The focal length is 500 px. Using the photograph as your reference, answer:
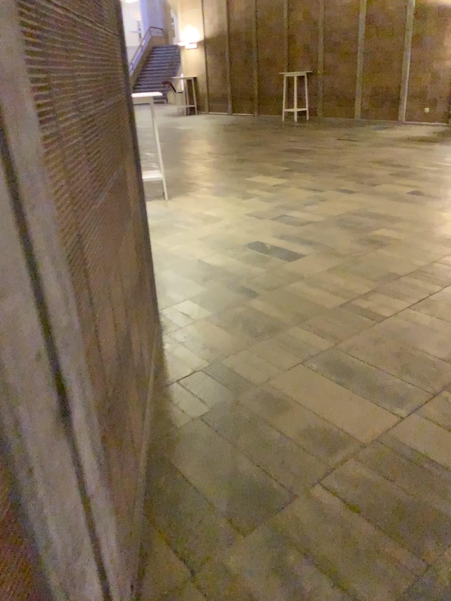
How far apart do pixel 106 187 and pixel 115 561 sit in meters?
1.20

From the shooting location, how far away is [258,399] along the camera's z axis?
92.0 inches

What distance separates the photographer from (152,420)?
2234 millimetres

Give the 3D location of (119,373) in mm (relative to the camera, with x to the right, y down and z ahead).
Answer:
(-364, 276, 1730)

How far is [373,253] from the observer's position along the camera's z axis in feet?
13.1

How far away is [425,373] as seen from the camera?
2447mm

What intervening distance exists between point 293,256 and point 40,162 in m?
3.23

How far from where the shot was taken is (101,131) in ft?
5.75

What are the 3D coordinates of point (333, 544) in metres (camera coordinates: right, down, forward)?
(0.35, 0.81, 1.61)

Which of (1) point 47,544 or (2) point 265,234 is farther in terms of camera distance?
(2) point 265,234

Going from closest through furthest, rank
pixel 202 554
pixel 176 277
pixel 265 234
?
pixel 202 554 < pixel 176 277 < pixel 265 234

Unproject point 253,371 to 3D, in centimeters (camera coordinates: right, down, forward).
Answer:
(15, 40, 256)

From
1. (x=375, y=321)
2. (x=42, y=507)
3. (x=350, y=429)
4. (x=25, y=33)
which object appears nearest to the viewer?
(x=42, y=507)

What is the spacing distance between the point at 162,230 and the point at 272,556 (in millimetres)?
3628

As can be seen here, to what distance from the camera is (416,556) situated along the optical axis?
155 centimetres

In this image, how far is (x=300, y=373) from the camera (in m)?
2.52

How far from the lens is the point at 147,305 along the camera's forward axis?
7.70 feet

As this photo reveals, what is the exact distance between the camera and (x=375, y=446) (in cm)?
201

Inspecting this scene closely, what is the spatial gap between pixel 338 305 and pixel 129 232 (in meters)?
1.56

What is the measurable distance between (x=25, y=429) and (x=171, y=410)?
4.99ft

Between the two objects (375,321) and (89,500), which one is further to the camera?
(375,321)

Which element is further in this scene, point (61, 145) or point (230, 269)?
point (230, 269)

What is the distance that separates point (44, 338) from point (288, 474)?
4.23 ft
